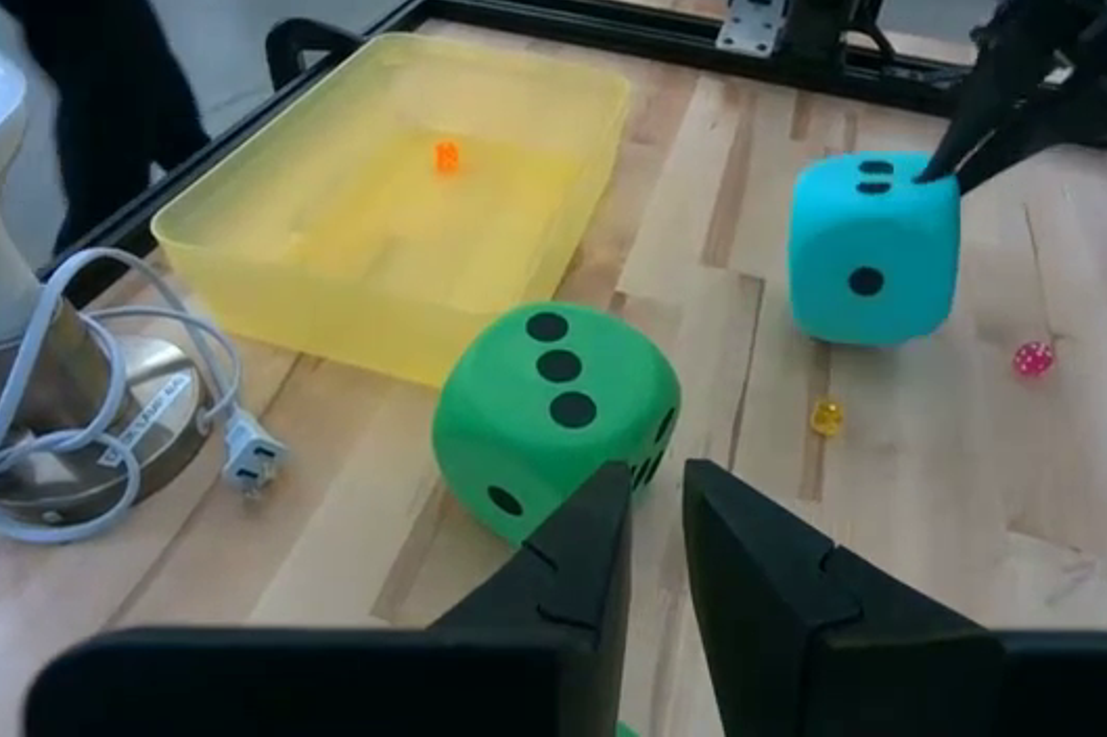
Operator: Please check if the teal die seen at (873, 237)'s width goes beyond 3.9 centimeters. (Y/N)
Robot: Y
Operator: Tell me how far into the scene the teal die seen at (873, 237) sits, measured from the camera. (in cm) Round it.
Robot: 32 centimeters
